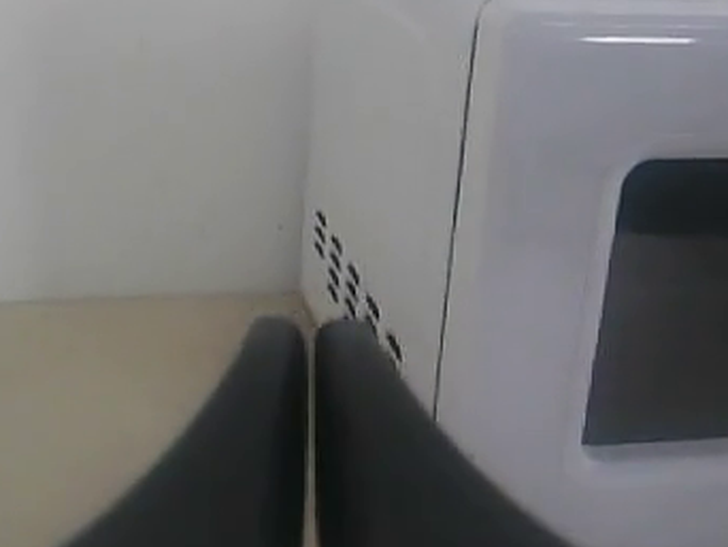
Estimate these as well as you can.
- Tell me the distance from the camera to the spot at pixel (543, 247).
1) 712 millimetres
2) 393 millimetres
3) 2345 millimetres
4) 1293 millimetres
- 2
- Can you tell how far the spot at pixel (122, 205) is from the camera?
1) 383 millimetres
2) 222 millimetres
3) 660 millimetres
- 3
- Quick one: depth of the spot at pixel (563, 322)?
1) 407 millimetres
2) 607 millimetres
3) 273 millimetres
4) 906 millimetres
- 1
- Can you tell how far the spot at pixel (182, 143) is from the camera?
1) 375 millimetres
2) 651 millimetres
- 2
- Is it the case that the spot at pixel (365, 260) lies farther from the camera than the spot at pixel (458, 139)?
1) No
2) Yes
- 2
